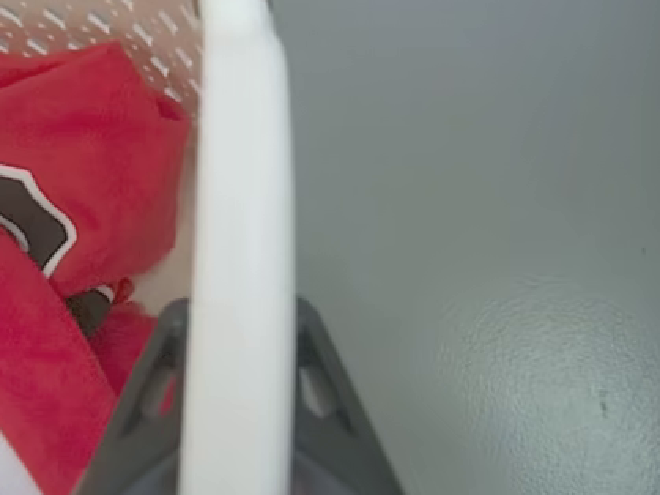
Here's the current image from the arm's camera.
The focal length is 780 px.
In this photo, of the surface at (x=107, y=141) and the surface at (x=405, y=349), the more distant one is the surface at (x=405, y=349).
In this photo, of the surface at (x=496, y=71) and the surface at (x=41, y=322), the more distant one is the surface at (x=496, y=71).
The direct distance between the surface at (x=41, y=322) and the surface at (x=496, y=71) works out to 14.3 cm.
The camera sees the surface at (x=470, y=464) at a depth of 21.4 cm.
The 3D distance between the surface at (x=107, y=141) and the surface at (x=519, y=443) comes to 13.3 cm.
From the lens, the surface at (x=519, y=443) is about 21.4 cm away.
